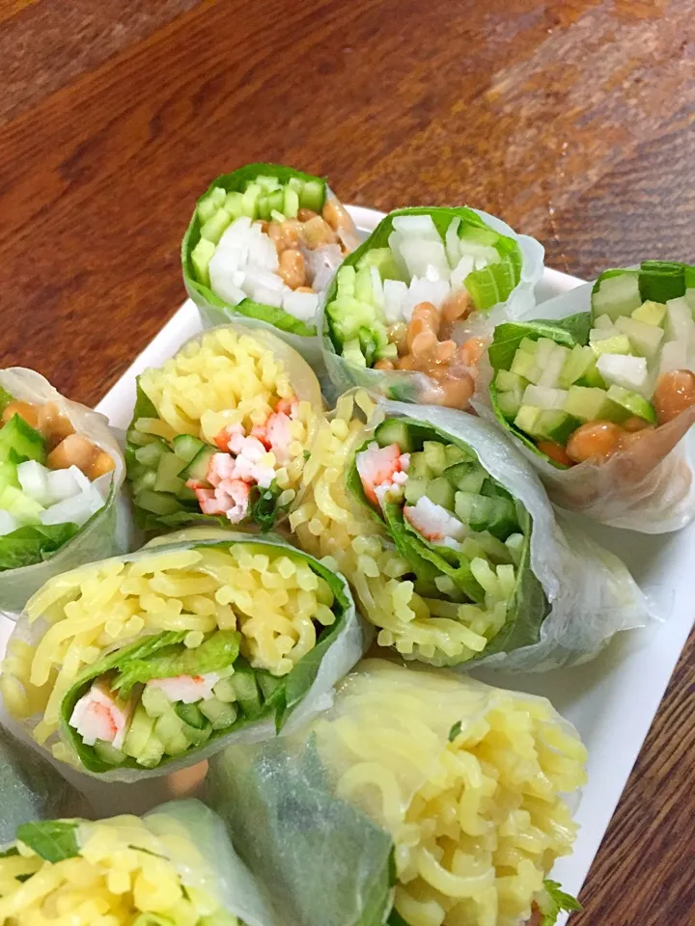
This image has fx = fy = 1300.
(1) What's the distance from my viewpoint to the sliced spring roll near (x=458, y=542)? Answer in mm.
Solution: Looks like 234 mm.
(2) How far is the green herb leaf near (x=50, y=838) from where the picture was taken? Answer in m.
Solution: The camera is 0.208 m from the green herb leaf near (x=50, y=838).
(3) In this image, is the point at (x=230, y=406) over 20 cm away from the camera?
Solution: Yes
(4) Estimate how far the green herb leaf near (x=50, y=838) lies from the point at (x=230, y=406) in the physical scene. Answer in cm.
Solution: The distance is about 9.0 cm.
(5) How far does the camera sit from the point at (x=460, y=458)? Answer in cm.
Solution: The point at (x=460, y=458) sits about 23.8 cm away.
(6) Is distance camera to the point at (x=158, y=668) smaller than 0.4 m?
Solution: Yes
